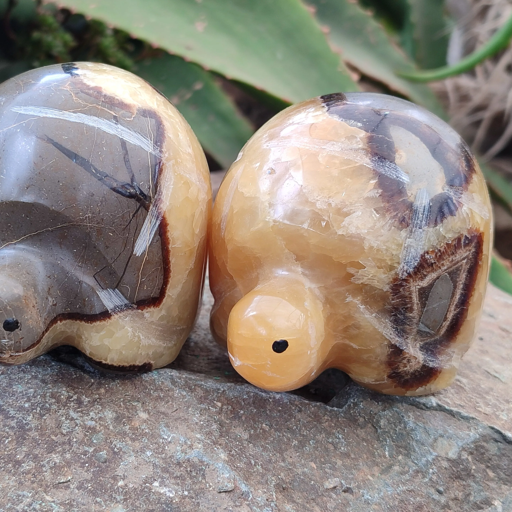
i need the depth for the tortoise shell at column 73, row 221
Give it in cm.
23.7
